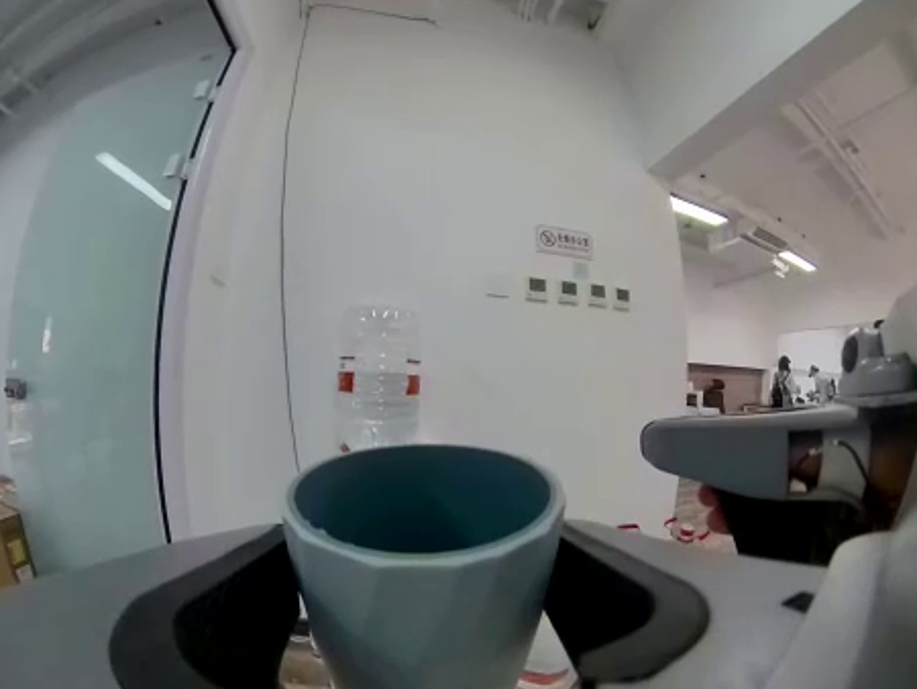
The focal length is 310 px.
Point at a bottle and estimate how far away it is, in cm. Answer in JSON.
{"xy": [375, 398], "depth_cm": 83.2}
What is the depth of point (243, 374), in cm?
101.6
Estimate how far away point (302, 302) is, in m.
1.05
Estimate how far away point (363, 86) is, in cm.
110.0
